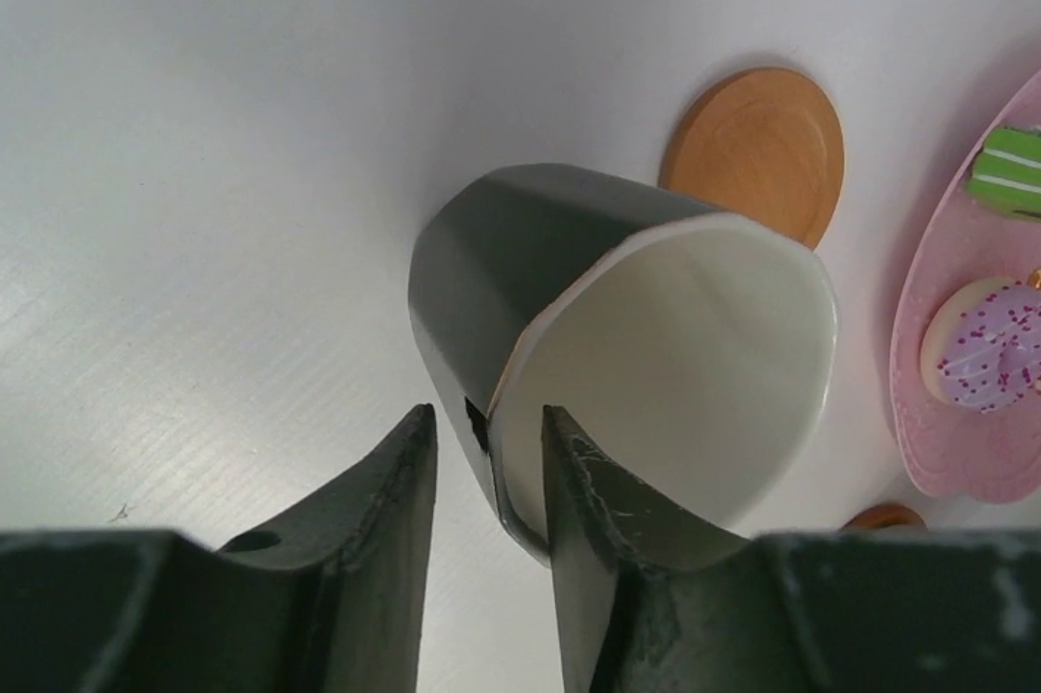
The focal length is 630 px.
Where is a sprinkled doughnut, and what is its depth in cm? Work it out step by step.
Location: (987, 348)
Edge pixels: (959, 405), (1016, 281)
Apparent span = sqrt((1016 - 959)^2 + (405 - 281)^2) = 136 px
Physical span ≈ 6.5 cm
Distance = focal length * physical span / apparent span = 630 * 6.5 / 136 = 30.1 cm
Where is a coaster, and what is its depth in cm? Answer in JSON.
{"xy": [753, 156], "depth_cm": 24.6}
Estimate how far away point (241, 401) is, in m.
0.209
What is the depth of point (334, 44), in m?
0.185
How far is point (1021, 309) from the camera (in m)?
0.295
